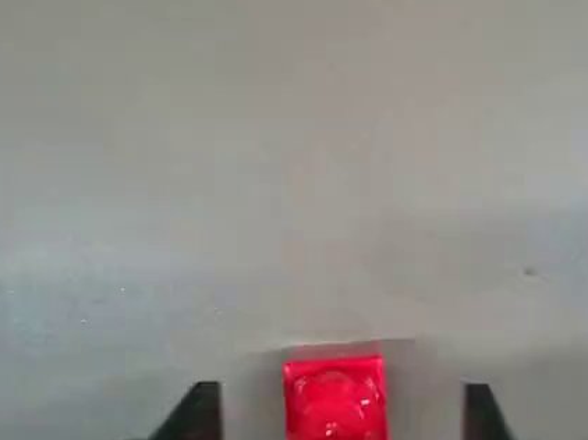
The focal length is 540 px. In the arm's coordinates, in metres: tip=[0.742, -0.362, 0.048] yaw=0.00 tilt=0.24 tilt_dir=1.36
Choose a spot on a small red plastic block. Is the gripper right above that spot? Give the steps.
Small red plastic block: pixel (335, 401)
Spot straight below the gripper: (344, 398)
Offset right in the image ≈ -0.003 m
Offset up in the image ≈ -0.001 m
Image right, in the arm's axes = (cos(yaw), sin(yaw)) = (cos(0.00), sin(0.00)) = (1.000, 0.000)
Image up, in the arm's axes = (-sin(yaw), cos(yaw)) = (0.000, 1.000)
Move = offset right · image right + offset up · image up = -0.003 · (1.000, 0.000) + (-0.001) · (0.000, 1.000) = (-0.003, -0.001) m
Target = tip + move = (0.742, -0.362) + (-0.003, -0.001) = (0.739, -0.363) m
Length of the move = √((-0.003)² + (-0.001)²) = 0.003 m
Lined up (within 0.02 m)? 0.003 < 0.02, so yes
